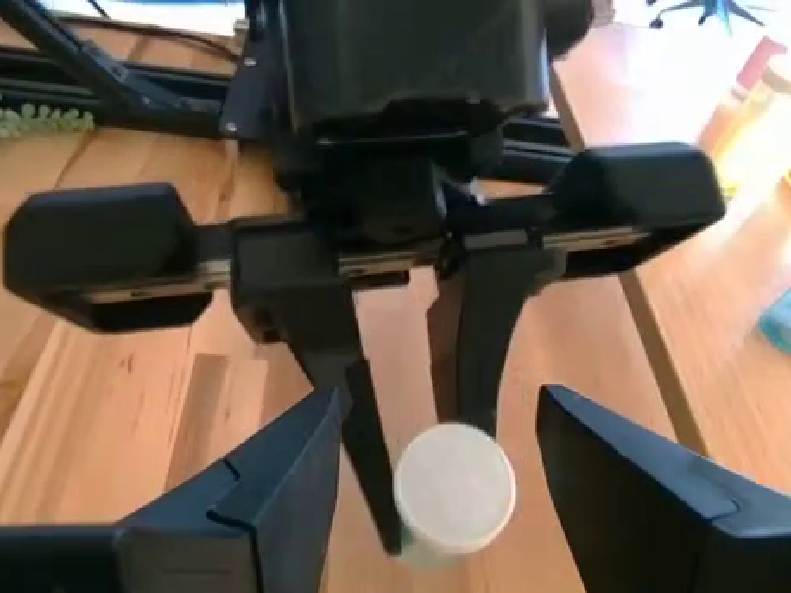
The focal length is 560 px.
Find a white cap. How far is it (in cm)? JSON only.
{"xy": [455, 474], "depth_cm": 12.2}
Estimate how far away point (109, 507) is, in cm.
28.1
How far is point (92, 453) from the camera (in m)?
0.296
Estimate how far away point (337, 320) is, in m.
0.145
